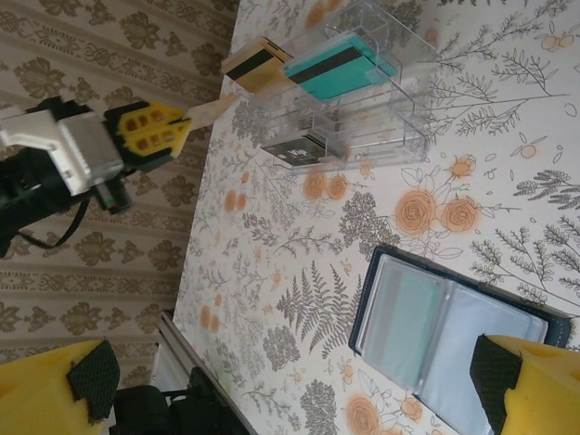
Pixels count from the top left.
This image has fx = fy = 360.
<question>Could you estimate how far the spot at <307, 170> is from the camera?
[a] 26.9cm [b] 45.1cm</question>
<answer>b</answer>
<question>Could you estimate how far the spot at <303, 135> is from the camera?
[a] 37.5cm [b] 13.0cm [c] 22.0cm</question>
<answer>a</answer>
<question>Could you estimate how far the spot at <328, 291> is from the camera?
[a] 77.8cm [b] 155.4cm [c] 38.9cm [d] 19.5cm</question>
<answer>c</answer>
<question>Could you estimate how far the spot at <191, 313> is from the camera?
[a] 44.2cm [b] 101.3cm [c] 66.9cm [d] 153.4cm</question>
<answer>c</answer>
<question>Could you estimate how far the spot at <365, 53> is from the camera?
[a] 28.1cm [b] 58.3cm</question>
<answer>a</answer>
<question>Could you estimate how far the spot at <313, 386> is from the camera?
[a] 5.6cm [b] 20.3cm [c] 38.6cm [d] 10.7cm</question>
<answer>c</answer>
